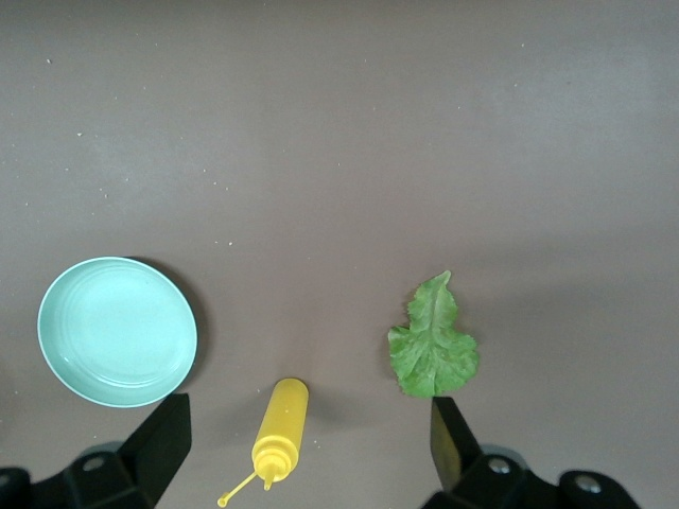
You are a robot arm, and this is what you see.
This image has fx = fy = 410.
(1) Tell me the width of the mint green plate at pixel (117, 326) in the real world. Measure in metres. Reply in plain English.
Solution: Measured across, the mint green plate at pixel (117, 326) comes to 0.198 metres.
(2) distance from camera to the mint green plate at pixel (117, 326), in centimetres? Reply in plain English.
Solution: Relative to the camera, the mint green plate at pixel (117, 326) sits at a depth of 53.0 centimetres.
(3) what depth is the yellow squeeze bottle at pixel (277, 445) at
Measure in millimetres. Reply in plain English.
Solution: The camera sees the yellow squeeze bottle at pixel (277, 445) at a depth of 412 millimetres.
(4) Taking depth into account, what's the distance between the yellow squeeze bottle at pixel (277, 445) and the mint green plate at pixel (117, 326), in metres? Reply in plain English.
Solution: The 3D distance between the yellow squeeze bottle at pixel (277, 445) and the mint green plate at pixel (117, 326) comes to 0.276 metres.
